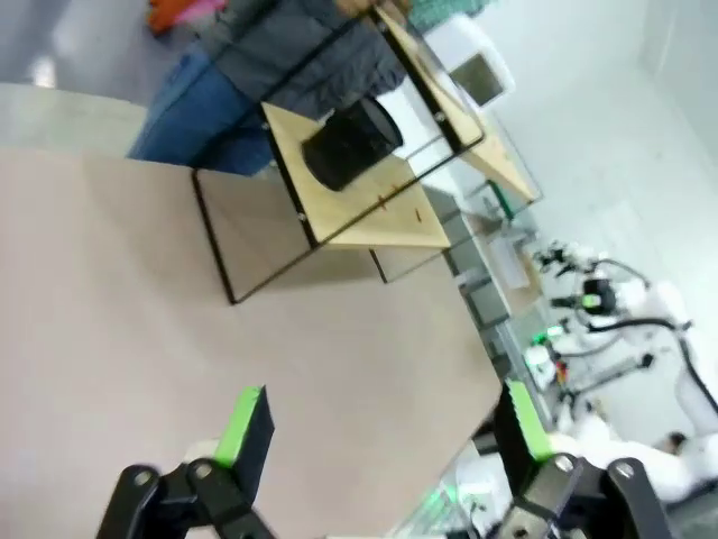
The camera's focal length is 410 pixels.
<question>Is the surface at [67, 265] located more distant from the camera compared to the surface at [249, 330]? Reply YES or NO.</question>
<answer>NO</answer>
<question>How far away from the viewer does the surface at [404, 498] sit (meters)? Use a full sentence.</question>
<answer>The z-distance from the camera to the surface at [404, 498] is 0.577 metres.</answer>
<question>Can you tell how far the surface at [121, 127] is from the camera (meters)? Use a full sentence.</question>
<answer>The camera sees the surface at [121, 127] at a depth of 1.524 metres.</answer>
<question>Give me the depth of the surface at [642, 157]. [meters] Use a full sentence.</question>
<answer>The camera is separated from the surface at [642, 157] by 2.579 metres.</answer>
